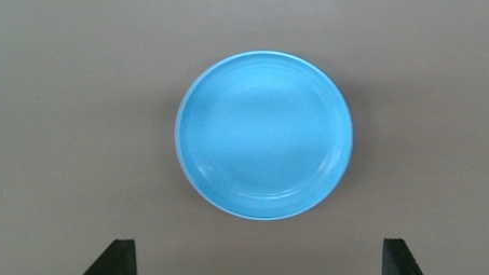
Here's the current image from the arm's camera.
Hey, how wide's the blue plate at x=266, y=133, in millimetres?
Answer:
199 millimetres.
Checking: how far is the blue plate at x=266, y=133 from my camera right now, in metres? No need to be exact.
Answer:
0.49 metres.
